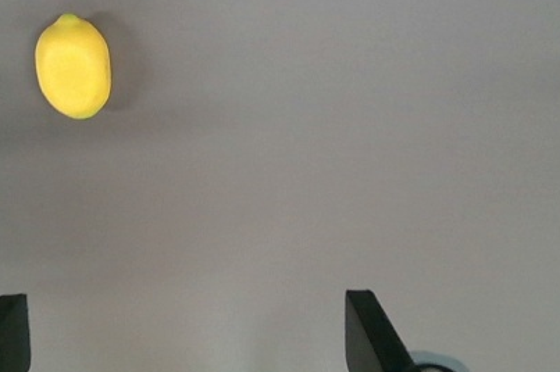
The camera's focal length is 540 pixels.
| jaw tip to the yellow lemon at column 72, row 65 distance | 31.3 centimeters |
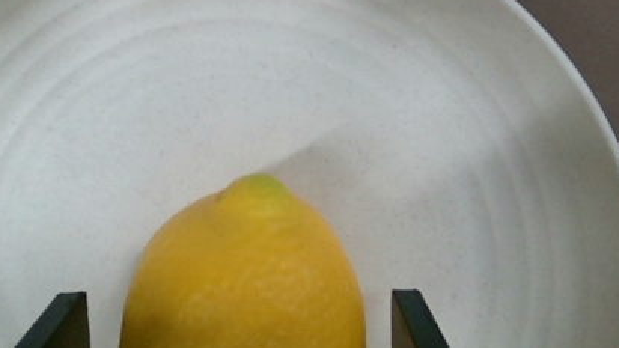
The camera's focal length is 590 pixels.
| jaw tip to the yellow lemon at column 241, row 336 distance | 4.1 centimeters |
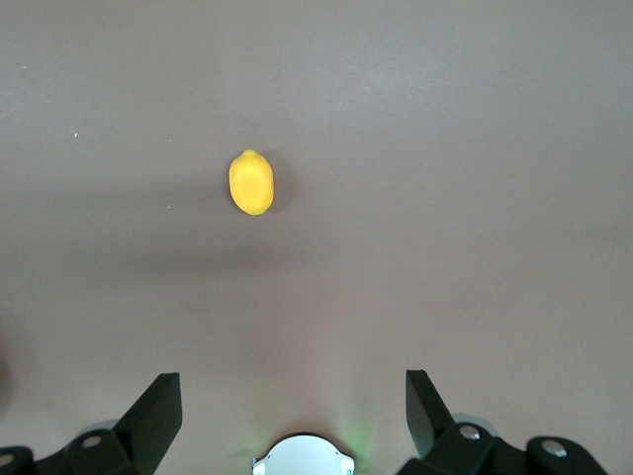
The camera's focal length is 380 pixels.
| jaw tip to the yellow lemon at column 251, row 185 distance | 38.0 centimeters |
